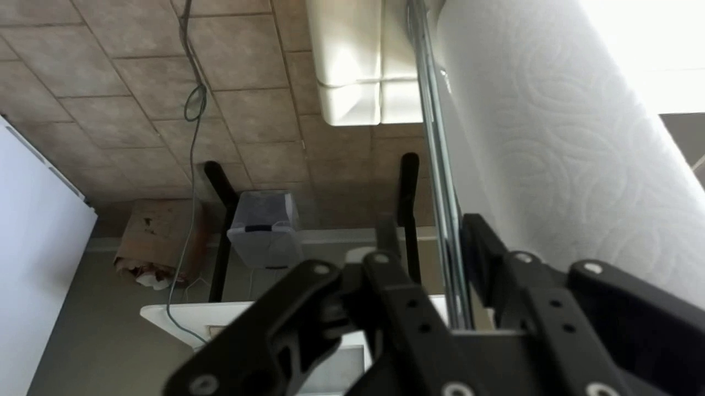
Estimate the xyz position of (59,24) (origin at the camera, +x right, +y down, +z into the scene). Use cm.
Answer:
(-93.1, -55.2, 127.2)

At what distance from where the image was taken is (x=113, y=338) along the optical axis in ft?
6.52

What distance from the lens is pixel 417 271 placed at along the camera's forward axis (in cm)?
186.0

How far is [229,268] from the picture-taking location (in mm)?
2222

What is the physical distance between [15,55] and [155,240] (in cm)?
89.7

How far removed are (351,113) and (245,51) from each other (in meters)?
1.14

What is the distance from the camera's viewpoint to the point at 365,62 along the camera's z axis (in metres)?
0.32

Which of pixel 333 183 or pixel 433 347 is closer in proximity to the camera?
pixel 433 347

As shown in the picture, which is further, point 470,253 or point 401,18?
point 401,18

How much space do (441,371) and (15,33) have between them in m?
1.75

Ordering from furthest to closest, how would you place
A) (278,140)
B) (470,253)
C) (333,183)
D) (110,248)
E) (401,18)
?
(110,248), (333,183), (278,140), (401,18), (470,253)

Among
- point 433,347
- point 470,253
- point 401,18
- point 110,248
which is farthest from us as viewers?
point 110,248

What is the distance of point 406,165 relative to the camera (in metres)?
1.82

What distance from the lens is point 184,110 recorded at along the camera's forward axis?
1.57 m

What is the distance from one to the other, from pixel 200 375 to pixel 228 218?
1.98 metres

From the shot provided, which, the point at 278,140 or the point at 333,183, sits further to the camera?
the point at 333,183

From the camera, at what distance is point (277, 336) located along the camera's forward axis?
9.3 centimetres

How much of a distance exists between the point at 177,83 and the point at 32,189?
884 millimetres

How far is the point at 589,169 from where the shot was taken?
158mm

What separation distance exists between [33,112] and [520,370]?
201.5 cm

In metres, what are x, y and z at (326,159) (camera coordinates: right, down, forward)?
(-0.132, -0.182, 1.817)

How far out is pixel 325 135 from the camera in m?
1.70

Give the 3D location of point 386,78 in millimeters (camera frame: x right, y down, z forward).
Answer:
(26, -100, 332)
